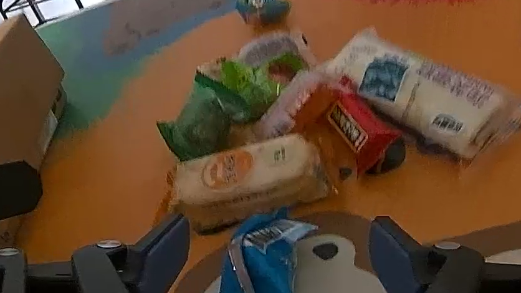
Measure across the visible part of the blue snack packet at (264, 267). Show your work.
Actual size ≈ 3.2 cm
Edge pixels: (225, 256), (294, 276)
Apparent size = √((294 - 225)² + (276 - 256)²) = 72 px
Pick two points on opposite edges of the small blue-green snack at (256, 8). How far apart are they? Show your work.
Actual size ≈ 4.8 cm
Edge pixels: (236, 8), (290, 8)
Apparent size = 290 - 236 = 54 px
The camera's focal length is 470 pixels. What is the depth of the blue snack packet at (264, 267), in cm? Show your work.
Distance from the camera = focal length × actual size / apparent size = 470 × 3.2 / 72 = 20.9 cm
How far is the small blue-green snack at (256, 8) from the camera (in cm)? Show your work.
Distance from the camera = focal length × actual size / apparent size = 470 × 4.8 / 54 = 41.8 cm
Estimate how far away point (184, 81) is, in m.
0.39
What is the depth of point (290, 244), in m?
0.21
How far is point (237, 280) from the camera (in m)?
0.20
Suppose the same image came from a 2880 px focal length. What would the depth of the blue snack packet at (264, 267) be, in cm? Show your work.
Distance from the camera = focal length × actual size / apparent size = 2880 × 3.2 / 72 = 128.0 cm
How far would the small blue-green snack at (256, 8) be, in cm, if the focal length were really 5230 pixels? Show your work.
Distance from the camera = focal length × actual size / apparent size = 5230 × 4.8 / 54 = 464.9 cm
